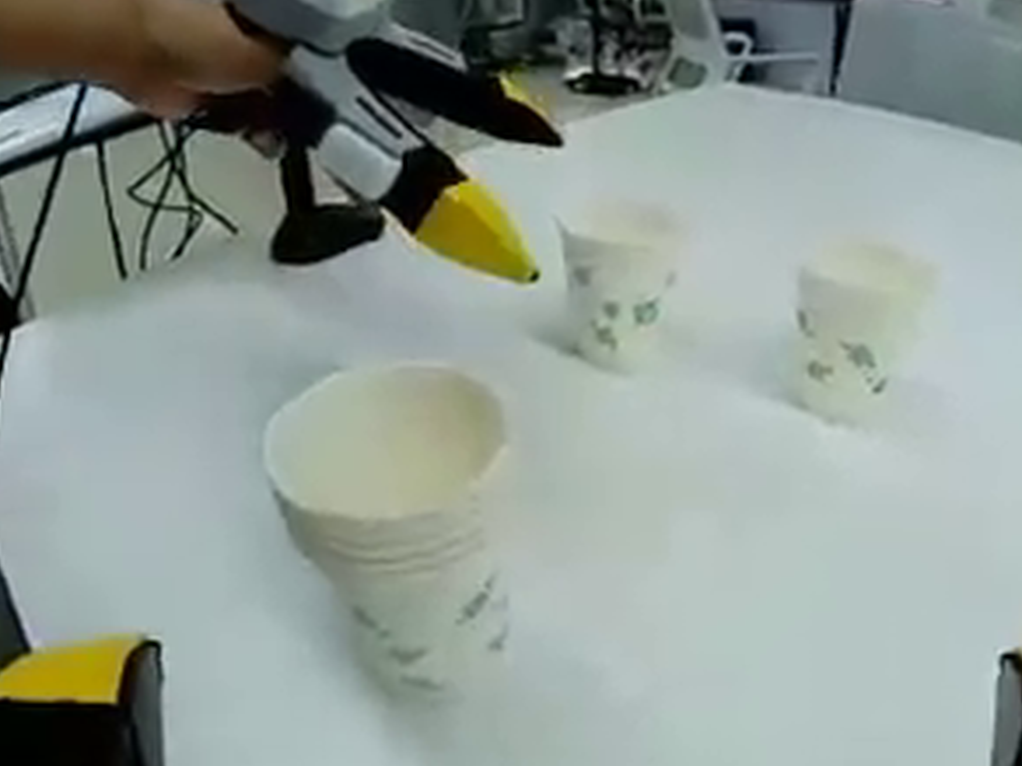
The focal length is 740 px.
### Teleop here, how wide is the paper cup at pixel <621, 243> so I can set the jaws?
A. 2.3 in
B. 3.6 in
A

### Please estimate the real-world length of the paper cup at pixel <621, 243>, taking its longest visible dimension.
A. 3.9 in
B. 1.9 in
A

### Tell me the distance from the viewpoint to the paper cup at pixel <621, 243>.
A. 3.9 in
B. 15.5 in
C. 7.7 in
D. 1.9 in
B

